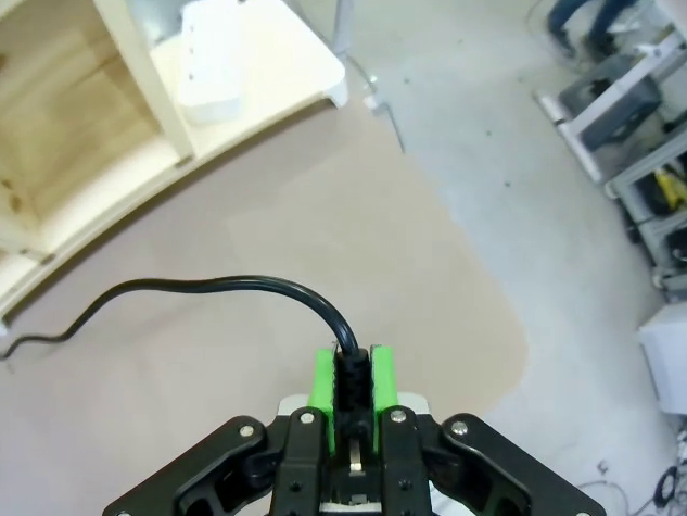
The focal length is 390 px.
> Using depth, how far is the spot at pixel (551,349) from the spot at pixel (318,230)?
131.0 cm
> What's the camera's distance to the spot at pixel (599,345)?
139.3 cm
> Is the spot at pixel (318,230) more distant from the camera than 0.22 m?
yes
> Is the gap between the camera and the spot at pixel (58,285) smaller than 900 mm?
yes
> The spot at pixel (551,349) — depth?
137.0 cm
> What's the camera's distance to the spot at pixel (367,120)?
48.5 cm
